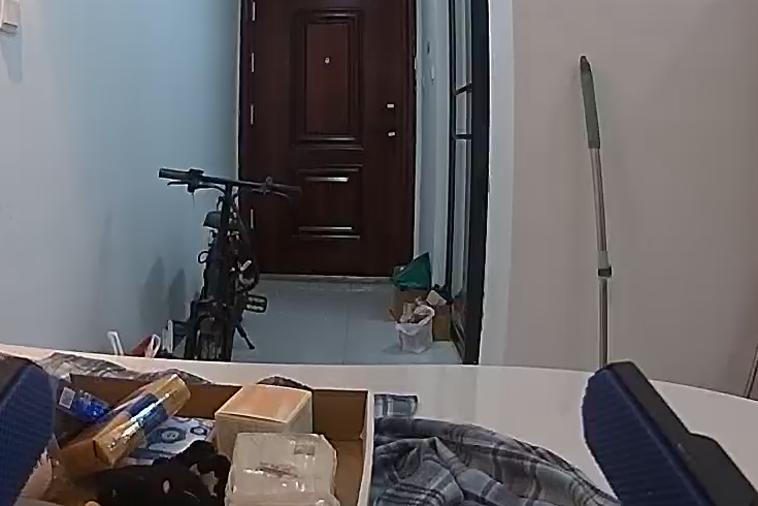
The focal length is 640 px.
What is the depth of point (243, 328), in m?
3.18
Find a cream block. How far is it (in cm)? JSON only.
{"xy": [265, 409], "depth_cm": 38.8}
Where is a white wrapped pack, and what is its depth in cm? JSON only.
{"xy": [278, 482], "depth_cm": 28.5}
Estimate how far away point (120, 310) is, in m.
2.20
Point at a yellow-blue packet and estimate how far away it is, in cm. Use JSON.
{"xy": [136, 420], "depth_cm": 35.8}
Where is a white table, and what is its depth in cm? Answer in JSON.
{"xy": [522, 384], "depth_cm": 55.9}
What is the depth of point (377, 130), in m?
4.25
